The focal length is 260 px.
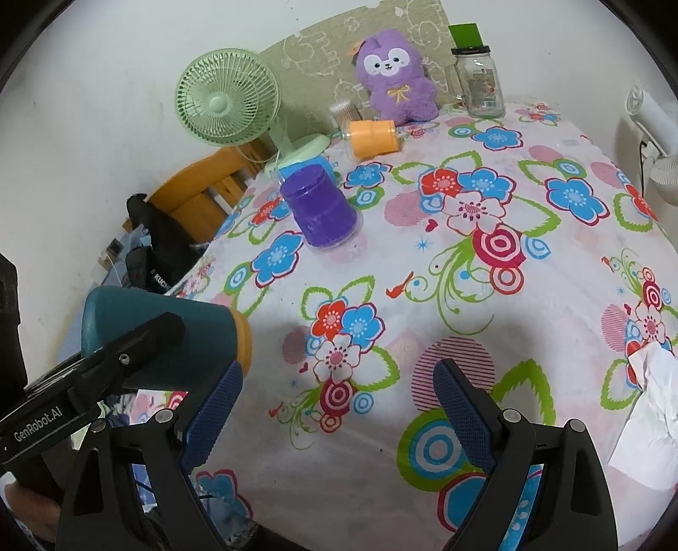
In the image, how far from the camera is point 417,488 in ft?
0.40

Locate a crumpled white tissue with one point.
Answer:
[653,403]

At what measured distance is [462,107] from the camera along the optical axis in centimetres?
40.4

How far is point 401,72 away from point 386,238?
37.0 cm

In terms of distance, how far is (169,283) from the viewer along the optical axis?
0.87m

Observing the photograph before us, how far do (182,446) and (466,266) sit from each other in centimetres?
22.4

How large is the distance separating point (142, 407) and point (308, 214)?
0.37 m

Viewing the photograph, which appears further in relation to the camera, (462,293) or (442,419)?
(462,293)

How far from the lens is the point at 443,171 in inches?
11.47

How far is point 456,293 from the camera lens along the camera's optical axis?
0.19m

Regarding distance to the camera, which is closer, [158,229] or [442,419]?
[442,419]

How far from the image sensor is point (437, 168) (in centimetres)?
29.7

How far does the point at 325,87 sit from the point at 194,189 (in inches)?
22.24

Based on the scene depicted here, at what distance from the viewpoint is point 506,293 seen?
0.560 feet

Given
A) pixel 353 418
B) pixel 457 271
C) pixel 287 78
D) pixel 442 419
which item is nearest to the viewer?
pixel 442 419

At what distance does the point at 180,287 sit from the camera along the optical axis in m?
0.63

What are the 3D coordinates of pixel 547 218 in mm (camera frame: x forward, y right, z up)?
(185, 204, 69)

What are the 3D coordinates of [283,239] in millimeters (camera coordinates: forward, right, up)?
(354, -75, 70)
